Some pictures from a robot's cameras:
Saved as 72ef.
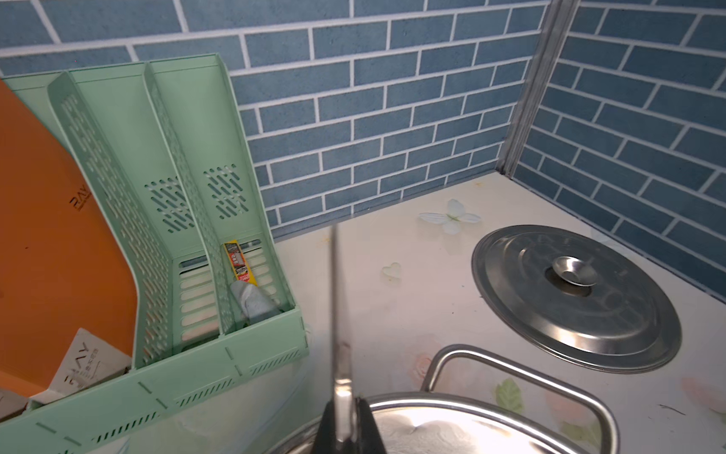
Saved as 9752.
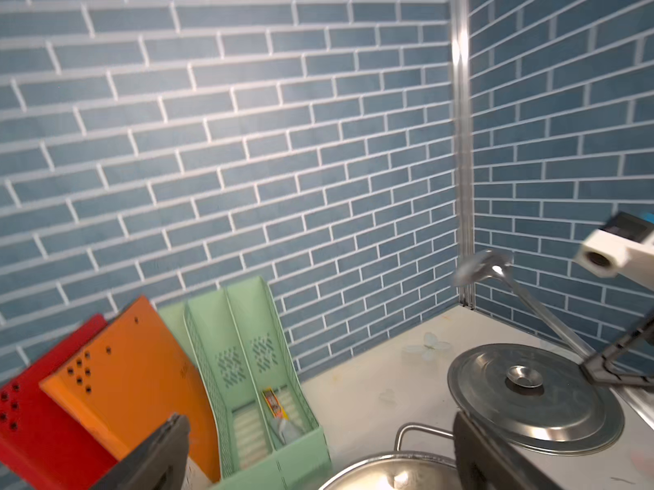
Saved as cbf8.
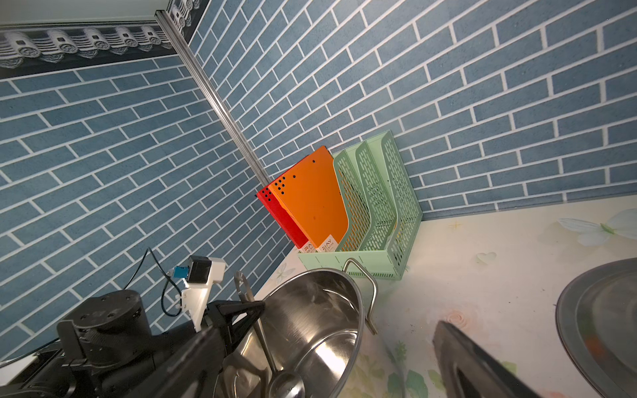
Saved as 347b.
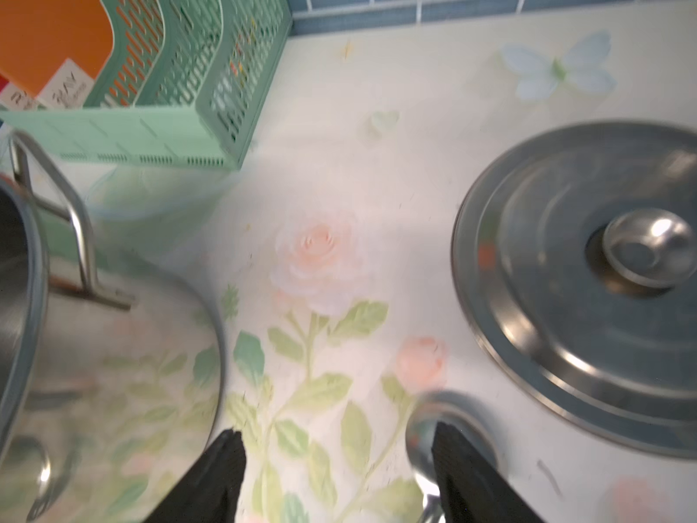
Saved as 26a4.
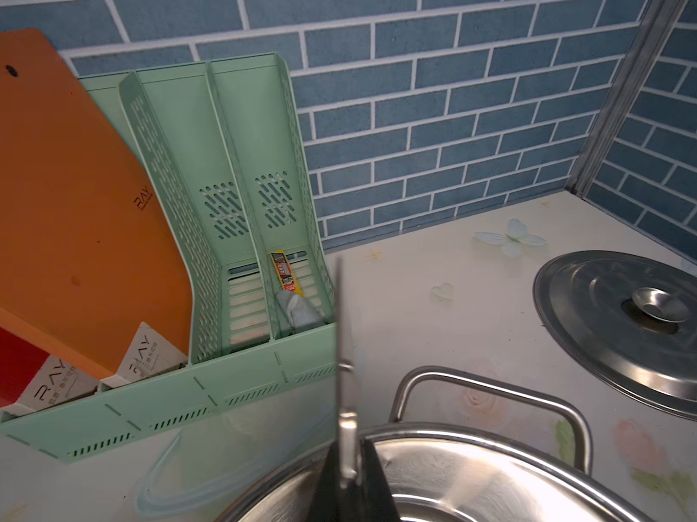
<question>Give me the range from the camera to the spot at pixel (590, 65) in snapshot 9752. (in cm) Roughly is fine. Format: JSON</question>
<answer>{"result_cm": 52}</answer>
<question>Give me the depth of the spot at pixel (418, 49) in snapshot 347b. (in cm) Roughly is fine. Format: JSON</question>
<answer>{"result_cm": 41}</answer>
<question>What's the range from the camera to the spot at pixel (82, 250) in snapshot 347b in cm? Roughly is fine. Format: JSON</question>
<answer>{"result_cm": 15}</answer>
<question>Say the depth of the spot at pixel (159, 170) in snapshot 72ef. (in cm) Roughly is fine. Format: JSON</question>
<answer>{"result_cm": 38}</answer>
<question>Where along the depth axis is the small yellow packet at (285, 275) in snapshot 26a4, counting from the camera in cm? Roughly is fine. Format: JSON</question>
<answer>{"result_cm": 47}</answer>
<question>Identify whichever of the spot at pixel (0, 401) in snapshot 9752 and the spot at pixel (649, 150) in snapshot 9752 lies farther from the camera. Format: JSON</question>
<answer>{"result": "spot at pixel (649, 150) in snapshot 9752"}</answer>
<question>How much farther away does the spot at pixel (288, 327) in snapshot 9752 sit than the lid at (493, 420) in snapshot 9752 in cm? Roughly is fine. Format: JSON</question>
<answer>{"result_cm": 19}</answer>
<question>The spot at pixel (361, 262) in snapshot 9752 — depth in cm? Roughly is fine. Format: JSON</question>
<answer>{"result_cm": 72}</answer>
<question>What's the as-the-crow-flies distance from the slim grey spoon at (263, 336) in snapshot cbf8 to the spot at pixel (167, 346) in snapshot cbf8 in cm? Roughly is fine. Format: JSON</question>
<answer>{"result_cm": 16}</answer>
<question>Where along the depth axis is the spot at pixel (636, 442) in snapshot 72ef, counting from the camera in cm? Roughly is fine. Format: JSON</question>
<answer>{"result_cm": 29}</answer>
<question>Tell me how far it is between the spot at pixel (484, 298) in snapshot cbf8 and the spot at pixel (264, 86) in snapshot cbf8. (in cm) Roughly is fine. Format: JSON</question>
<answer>{"result_cm": 82}</answer>
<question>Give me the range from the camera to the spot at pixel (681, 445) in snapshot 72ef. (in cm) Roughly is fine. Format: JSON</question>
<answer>{"result_cm": 29}</answer>
